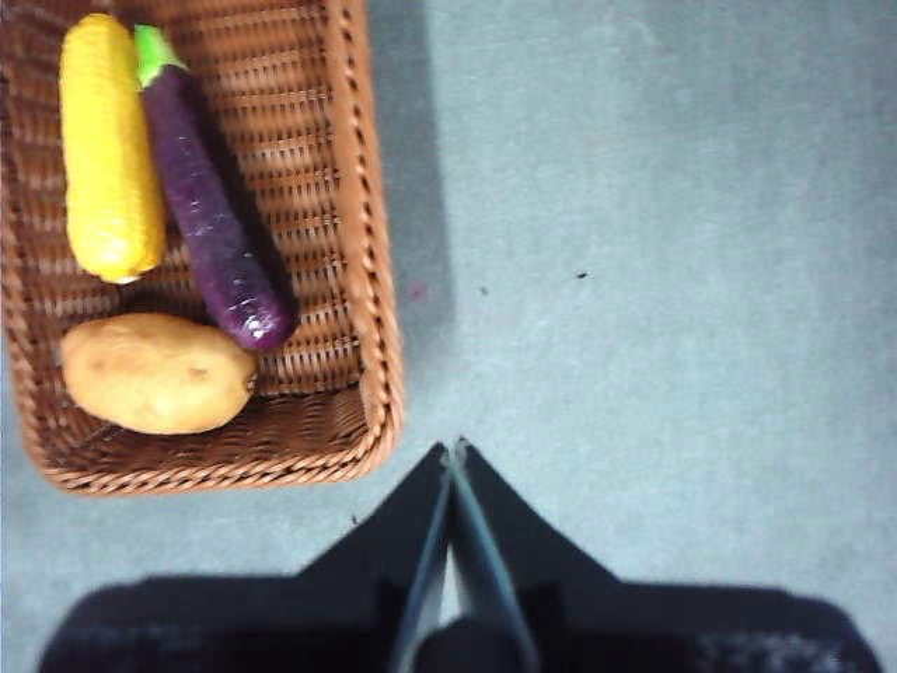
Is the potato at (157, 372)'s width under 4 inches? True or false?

True

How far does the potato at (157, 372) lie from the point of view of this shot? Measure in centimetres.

About 29.8 centimetres

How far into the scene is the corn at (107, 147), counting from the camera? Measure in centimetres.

About 29.9 centimetres

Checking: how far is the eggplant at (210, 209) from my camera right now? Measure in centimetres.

About 30.1 centimetres

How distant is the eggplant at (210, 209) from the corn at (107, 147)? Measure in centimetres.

About 5.6 centimetres

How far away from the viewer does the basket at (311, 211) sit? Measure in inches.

About 13.5 inches

